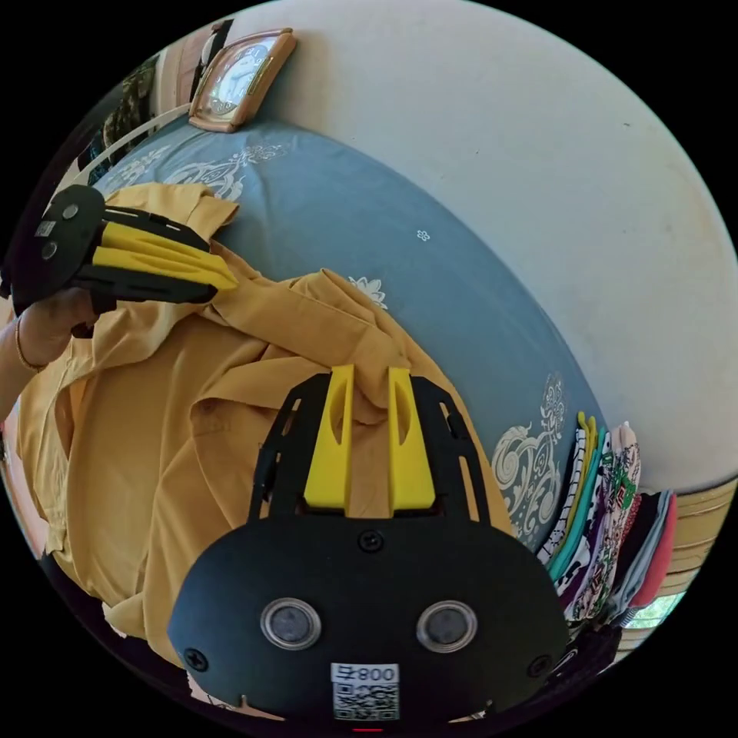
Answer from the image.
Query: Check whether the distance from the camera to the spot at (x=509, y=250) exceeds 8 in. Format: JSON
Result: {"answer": true}
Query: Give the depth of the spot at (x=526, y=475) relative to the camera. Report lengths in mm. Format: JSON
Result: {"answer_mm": 278}
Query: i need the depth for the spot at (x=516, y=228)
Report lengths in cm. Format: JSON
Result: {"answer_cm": 32.3}
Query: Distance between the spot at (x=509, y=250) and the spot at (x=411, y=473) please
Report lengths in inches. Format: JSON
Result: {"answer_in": 19.9}
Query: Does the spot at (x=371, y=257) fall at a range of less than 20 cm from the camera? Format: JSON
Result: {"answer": false}
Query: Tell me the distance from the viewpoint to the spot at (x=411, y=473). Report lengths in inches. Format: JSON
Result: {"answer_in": 2.6}
